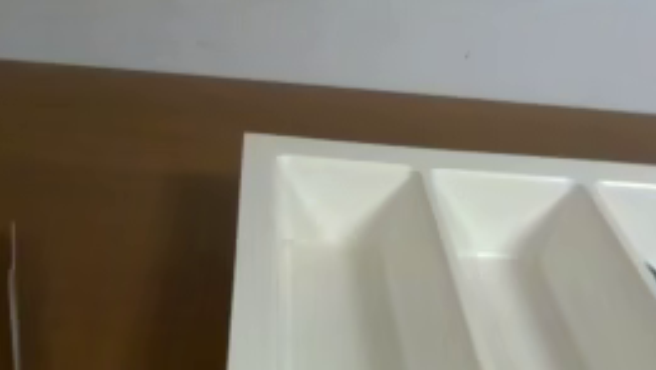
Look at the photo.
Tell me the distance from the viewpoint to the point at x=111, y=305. Its depth is about 37.2 cm.
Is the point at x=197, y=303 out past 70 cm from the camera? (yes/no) no
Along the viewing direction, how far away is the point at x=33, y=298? It's roughly 36.9 cm from the lens.
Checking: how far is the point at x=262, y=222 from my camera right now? About 36.1 cm from the camera.
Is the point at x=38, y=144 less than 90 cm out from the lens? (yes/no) yes
